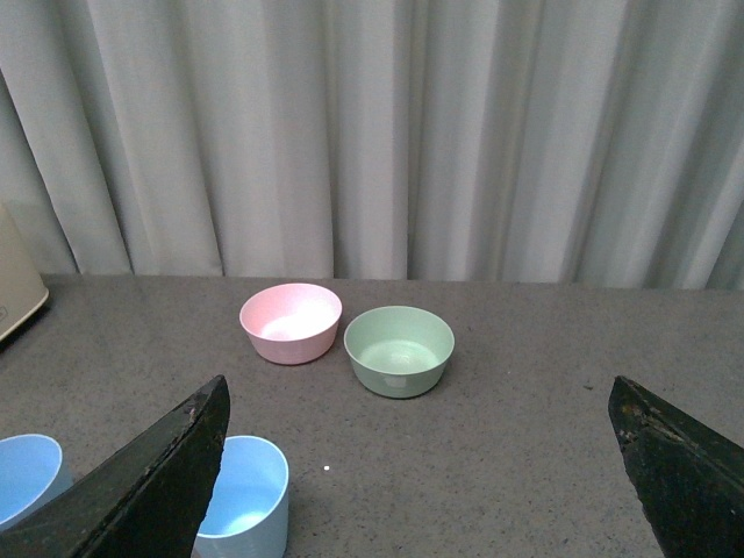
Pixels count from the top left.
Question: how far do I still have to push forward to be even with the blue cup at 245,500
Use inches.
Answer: 6.1

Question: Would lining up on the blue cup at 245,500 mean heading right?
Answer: Nope.

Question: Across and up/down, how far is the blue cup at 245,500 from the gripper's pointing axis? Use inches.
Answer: left: 4.3 / down: 10.4

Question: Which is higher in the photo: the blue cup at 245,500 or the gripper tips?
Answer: The gripper tips.

